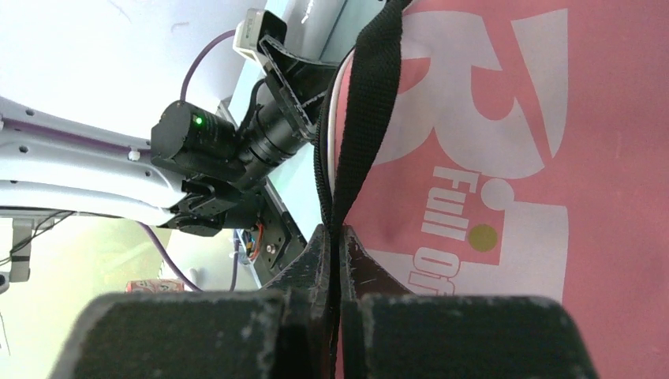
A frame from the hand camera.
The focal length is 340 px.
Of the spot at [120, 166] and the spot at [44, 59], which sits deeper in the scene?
the spot at [44, 59]
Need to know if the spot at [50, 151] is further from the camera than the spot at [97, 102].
no
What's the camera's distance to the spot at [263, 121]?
about 331mm
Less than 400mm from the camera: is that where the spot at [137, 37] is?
no
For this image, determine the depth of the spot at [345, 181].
about 135mm
